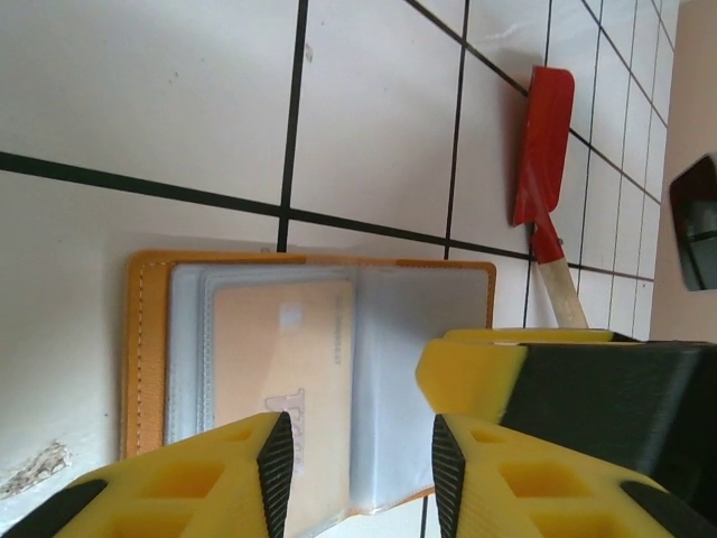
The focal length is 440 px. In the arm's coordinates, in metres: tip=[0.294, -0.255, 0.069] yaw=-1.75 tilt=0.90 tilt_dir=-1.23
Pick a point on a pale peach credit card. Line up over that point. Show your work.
Pale peach credit card: pixel (280, 348)
Spot straight below the gripper: (232, 381)
Error right in the image: about 0.016 m
Error up in the image: about 0.007 m
Image right, in the arm's axes = (cos(yaw), sin(yaw)) = (cos(-1.75), sin(-1.75)) = (-0.178, -0.984)
Image up, in the arm's axes = (-sin(yaw), cos(yaw)) = (0.984, -0.178)
Move = error right * image right + error up * image up = 0.016 * (-0.178, -0.984) + 0.007 * (0.984, -0.178) = (0.004, -0.017) m
Target = tip + move = (0.294, -0.255) + (0.004, -0.017) = (0.298, -0.272) m
Length of the move = sqrt(0.004^2 + (-0.017)^2) = 0.017 m
Lined up to begin with (within 0.02 m)? 0.017 < 0.02, so yes
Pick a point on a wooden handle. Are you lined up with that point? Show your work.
Wooden handle: pixel (562, 294)
Spot straight below the gripper: (232, 381)
Error right in the image: about 0.226 m
Error up in the image: about 0.007 m
Image right, in the arm's axes = (cos(yaw), sin(yaw)) = (cos(-1.75), sin(-1.75)) = (-0.178, -0.984)
Image up, in the arm's axes = (-sin(yaw), cos(yaw)) = (0.984, -0.178)
Move = error right * image right + error up * image up = 0.226 * (-0.178, -0.984) + 0.007 * (0.984, -0.178) = (-0.033, -0.224) m
Target = tip + move = (0.294, -0.255) + (-0.033, -0.224) = (0.261, -0.479) m
Length of the move = sqrt((-0.033)^2 + (-0.224)^2) = 0.226 m
Lined up (within 0.02 m)? 0.226 >= 0.02, so no
